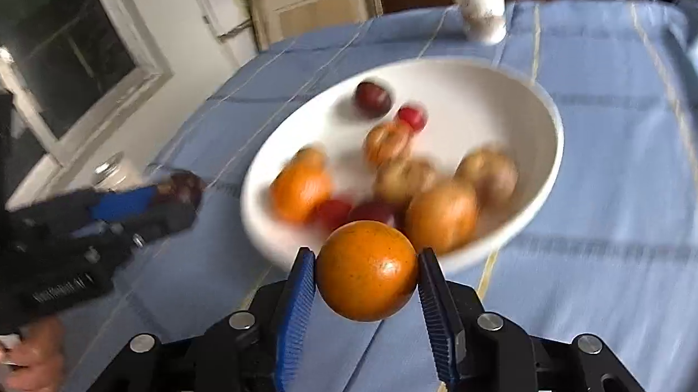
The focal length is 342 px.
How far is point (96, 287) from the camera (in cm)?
11.1
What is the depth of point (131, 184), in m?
0.327
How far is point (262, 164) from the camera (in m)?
0.302
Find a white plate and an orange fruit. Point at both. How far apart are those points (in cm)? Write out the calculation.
White plate: pixel (522, 102), depth ≈ 26.3 cm
Orange fruit: pixel (366, 270), depth ≈ 10.2 cm
Difference in the image plane ≈ 15.7 cm
Depth difference = 26.3 - 10.2 = 16.1 cm
Straight-line distance = √(difference in the image plane² + depth difference²) = √(15.7² + 16.1²) = 22.5 cm
